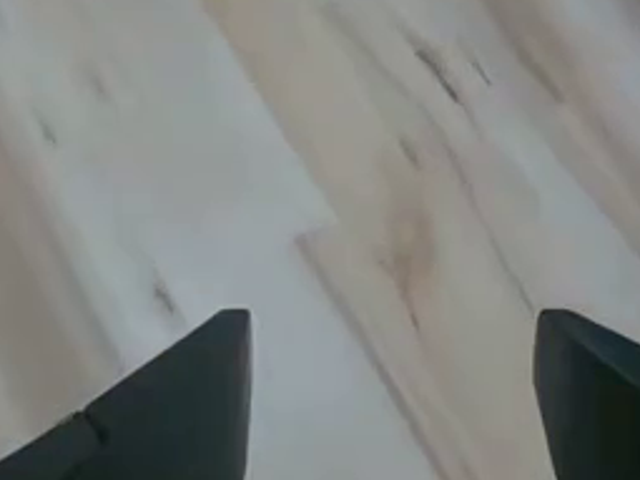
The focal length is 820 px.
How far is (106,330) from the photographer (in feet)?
0.912

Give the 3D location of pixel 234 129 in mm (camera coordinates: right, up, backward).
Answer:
(-34, 44, -319)

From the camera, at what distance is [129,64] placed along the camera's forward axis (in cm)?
31.7

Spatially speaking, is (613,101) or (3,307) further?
(613,101)

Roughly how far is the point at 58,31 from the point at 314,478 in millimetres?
193

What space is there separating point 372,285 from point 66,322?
0.112 m

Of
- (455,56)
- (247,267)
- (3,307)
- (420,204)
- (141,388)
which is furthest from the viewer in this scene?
(455,56)

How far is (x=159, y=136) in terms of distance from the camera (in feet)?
1.015

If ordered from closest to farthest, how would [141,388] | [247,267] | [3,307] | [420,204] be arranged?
[141,388] < [3,307] < [247,267] < [420,204]

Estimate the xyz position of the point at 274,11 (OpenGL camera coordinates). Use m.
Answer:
(-0.019, 0.098, -0.345)

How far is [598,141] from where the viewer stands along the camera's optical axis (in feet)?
1.204

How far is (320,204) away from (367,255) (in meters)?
0.027

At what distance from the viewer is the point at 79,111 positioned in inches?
11.95

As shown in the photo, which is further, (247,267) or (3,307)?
(247,267)

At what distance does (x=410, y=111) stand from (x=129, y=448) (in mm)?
291

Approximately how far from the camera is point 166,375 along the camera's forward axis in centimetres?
8.4

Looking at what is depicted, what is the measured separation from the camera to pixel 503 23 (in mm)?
378

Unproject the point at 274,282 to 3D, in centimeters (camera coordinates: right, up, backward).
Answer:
(-1.7, -1.5, -30.1)

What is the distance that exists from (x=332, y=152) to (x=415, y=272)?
2.29 inches

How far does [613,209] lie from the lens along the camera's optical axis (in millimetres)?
356

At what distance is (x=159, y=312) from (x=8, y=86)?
4.04 inches

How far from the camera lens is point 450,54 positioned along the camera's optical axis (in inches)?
14.27

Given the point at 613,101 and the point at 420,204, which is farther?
the point at 613,101
